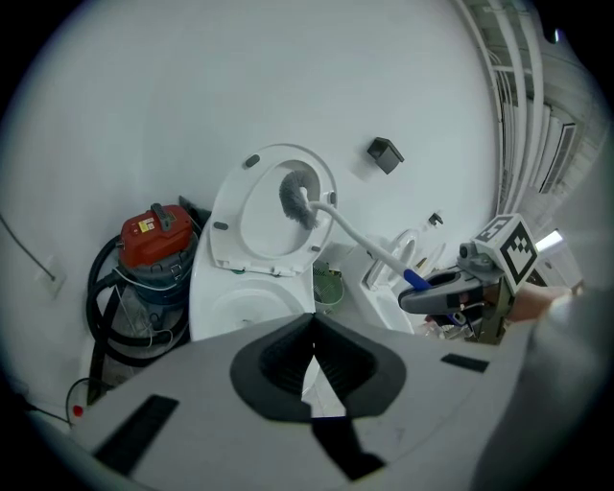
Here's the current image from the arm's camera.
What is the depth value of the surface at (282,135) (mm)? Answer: ~550 mm
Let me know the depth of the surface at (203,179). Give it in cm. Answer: ~56.2 cm
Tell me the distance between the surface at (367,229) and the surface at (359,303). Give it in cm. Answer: ~57.0 cm
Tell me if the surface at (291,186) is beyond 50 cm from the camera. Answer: no
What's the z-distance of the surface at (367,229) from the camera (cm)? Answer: ~109.5 cm
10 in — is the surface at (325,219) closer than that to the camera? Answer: no
